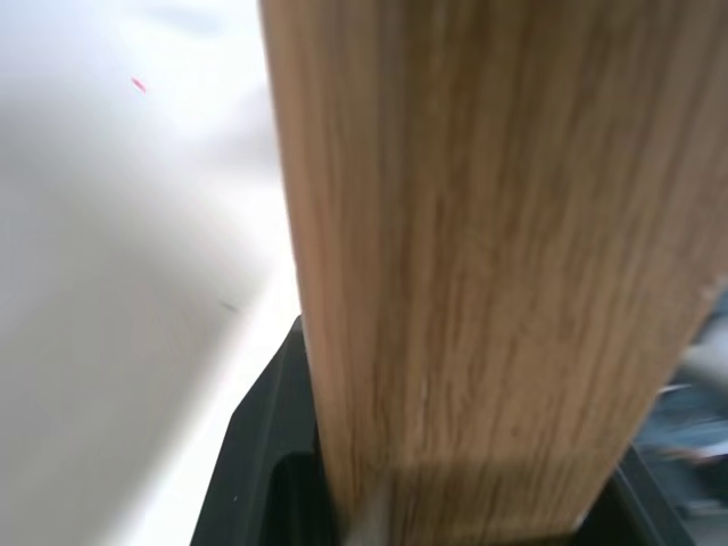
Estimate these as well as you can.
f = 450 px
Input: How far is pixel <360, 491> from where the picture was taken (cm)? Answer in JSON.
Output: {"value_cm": 5.7}
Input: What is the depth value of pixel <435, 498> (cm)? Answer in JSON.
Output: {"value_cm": 5.6}
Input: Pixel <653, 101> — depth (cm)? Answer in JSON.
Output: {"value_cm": 3.6}
